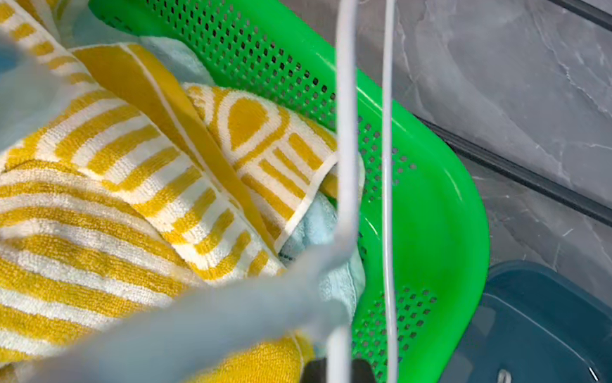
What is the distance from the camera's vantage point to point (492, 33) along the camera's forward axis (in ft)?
1.397

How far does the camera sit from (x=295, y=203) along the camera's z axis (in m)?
0.325

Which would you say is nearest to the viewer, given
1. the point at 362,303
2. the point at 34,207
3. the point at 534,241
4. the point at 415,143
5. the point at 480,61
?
the point at 34,207

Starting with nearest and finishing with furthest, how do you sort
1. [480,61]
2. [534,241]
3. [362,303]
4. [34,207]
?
[34,207], [362,303], [534,241], [480,61]

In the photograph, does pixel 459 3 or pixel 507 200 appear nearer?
pixel 507 200

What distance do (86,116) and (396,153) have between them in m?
0.177

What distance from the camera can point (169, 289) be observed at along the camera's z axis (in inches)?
9.84

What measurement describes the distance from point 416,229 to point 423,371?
8.9 cm

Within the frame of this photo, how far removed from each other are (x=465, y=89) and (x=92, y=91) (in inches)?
11.84

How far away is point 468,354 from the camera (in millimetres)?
354

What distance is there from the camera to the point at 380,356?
294 mm

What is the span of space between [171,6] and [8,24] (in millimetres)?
111

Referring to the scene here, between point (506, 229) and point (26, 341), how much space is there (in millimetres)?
328

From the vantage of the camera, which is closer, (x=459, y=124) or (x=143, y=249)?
(x=143, y=249)

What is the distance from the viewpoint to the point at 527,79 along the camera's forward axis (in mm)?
420

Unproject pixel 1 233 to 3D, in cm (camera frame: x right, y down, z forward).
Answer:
(-13.4, 1.5, 22.4)

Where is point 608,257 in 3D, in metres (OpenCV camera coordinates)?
(0.256, 0.050, 0.392)

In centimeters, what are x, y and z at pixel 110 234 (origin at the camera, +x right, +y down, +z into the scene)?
(-9.3, 1.7, 24.2)

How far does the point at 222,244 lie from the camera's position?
265 mm

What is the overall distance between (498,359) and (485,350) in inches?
0.43

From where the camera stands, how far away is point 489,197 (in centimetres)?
38.9

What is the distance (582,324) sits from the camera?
1.099 feet

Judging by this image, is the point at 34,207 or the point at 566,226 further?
the point at 566,226
